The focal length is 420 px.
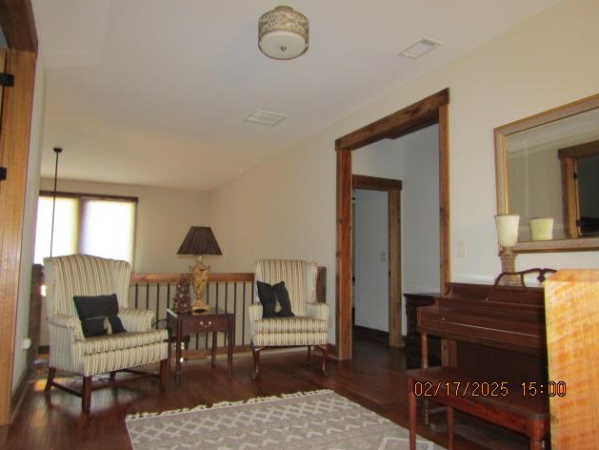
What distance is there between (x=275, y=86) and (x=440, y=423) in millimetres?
2984

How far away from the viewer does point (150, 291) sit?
822cm

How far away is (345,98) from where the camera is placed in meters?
4.14

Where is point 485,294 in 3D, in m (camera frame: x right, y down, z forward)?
(1.08, 0.40, 2.46)

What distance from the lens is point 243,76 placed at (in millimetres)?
3654

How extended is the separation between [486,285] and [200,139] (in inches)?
164

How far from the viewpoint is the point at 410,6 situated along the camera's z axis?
2634 mm

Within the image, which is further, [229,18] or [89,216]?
[89,216]

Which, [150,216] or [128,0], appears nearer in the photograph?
[128,0]

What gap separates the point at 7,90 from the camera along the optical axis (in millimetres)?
2627

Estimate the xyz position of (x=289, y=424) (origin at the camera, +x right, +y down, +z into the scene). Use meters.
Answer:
(-0.06, 1.21, 2.57)

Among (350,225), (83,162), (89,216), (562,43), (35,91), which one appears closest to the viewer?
(562,43)

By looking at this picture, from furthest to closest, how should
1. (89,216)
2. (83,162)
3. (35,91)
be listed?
(89,216) → (83,162) → (35,91)

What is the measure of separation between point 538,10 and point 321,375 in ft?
10.3

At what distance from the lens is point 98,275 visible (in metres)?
3.45

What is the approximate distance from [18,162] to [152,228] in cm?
615

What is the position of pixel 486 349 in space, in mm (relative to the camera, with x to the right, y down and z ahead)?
(1214, 808, 2752)

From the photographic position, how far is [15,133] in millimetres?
2613

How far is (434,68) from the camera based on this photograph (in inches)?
135

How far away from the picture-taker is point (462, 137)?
3.15 m

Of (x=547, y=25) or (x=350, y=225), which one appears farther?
(x=350, y=225)

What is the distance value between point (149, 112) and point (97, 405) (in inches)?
116

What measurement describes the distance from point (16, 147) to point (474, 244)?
306 cm
